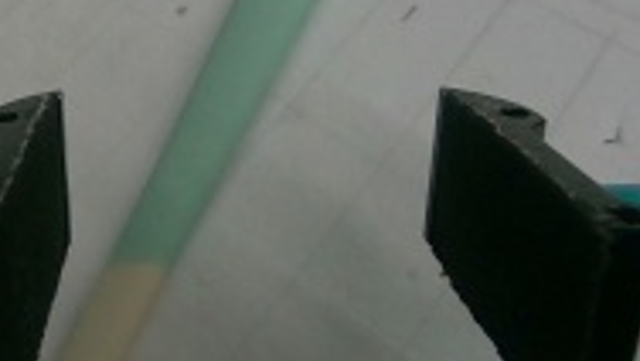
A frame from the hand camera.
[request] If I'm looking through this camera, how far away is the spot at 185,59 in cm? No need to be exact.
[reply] 14 cm
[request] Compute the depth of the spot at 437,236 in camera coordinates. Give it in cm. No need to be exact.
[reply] 12 cm
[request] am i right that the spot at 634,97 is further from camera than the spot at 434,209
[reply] yep
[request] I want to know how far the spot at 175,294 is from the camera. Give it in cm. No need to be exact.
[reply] 12 cm
